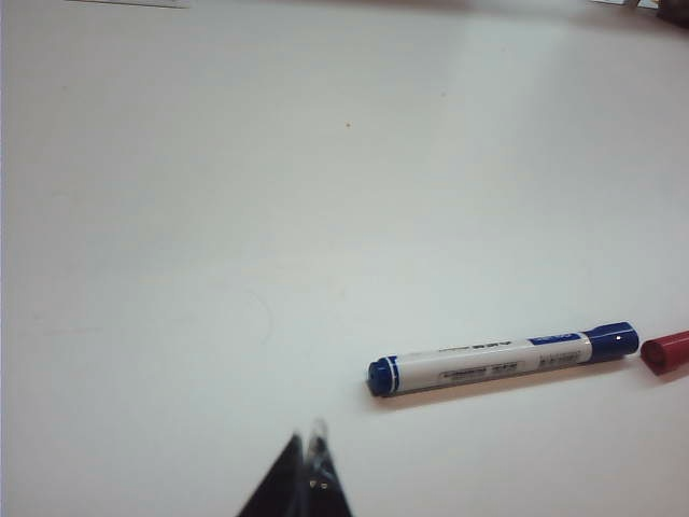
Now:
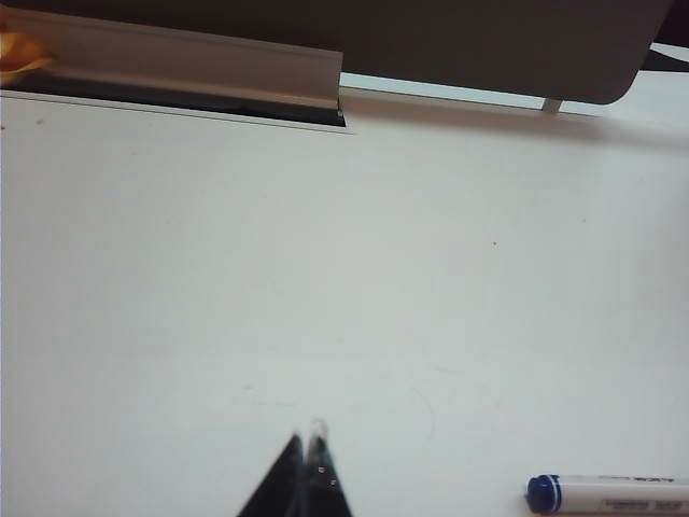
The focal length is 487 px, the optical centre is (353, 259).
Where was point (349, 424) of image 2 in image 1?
[171, 340]
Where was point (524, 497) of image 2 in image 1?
[366, 382]
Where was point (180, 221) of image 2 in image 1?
out of view
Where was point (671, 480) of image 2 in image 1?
[508, 343]
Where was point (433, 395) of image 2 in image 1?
[272, 294]
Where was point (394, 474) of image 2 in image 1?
[224, 384]
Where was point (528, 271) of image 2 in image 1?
[382, 152]
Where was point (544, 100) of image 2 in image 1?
out of view
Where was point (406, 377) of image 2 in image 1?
[242, 279]
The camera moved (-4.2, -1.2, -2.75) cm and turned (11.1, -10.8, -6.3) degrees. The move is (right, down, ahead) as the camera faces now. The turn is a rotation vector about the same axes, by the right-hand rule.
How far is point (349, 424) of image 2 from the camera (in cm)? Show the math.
In image 1: (171, 340)
Lens distortion: small
Without the rotation = (171, 340) rotated by (-11.1, 10.8, 6.3) degrees = (251, 418)
Disparity in x = 251 − 349 = -98 px
Pixels from centre = 251 − 353 = -102 px
Depth = (focal length × move right − pixels from centre × move ahead) ÷ disparity = (487 × (-4.2) − (-102) × (-2.75)) ÷ (-98) = (-2045.4 − 280.5) ÷ (-98) = -2325.9 ÷ (-98) = 23.7 cm
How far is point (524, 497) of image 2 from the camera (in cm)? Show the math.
In image 1: (366, 382)
Lens distortion: small
Without the rotation = (366, 382) rotated by (-11.1, 10.8, 6.3) degrees = (443, 499)
Disparity in x = 443 − 524 = -81 px
Pixels from centre = 443 − 353 = 90 px
Depth = (focal length × move right − pixels from centre × move ahead) ÷ disparity = (487 × (-4.2) − 90 × (-2.75)) ÷ (-81) = (-2045.4 − (-247.5)) ÷ (-81) = -1797.9 ÷ (-81) = 22.2 cm
